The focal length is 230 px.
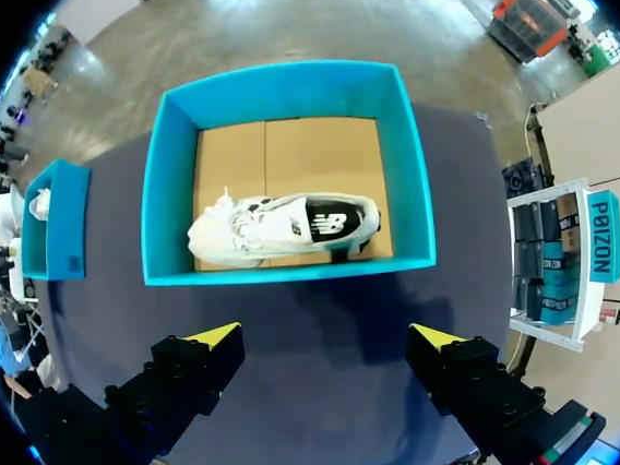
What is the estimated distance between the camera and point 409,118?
0.258 m

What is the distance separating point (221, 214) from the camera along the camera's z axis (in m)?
0.292

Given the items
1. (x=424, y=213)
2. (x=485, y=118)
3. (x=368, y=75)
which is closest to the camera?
(x=424, y=213)

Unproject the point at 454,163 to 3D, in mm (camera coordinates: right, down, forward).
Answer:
(297, -150, 395)

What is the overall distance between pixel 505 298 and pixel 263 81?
64.7 cm

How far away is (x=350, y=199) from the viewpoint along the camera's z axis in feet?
0.956

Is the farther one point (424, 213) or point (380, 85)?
point (380, 85)

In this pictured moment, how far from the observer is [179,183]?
344mm

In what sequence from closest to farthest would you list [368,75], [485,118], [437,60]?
[368,75]
[485,118]
[437,60]

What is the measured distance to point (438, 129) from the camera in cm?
40.2

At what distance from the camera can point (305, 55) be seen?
4.318 feet

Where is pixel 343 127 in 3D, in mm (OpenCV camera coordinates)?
(60, -199, 399)

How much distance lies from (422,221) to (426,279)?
0.561ft

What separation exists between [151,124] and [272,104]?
1603mm

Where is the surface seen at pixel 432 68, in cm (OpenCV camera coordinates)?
(94.4, -134.5, 129.7)

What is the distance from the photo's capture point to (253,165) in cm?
39.5

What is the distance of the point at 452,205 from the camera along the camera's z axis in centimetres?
38.7

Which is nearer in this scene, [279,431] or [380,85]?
[380,85]

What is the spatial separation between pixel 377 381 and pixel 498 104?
7.477 ft

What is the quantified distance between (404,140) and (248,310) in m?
0.369

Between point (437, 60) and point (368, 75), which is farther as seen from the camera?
point (437, 60)

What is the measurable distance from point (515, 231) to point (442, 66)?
4.737 ft

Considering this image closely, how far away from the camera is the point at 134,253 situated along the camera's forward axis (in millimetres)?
390
